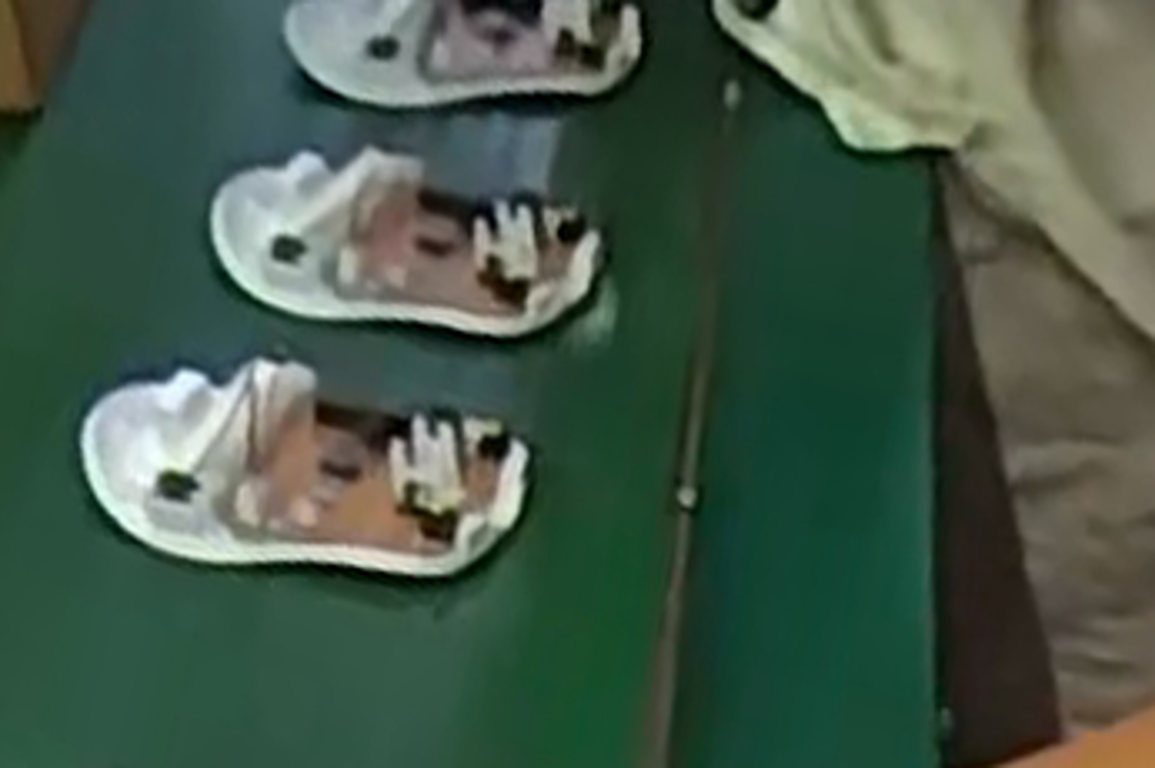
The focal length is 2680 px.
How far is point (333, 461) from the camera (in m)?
0.573
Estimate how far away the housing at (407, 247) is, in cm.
65.9
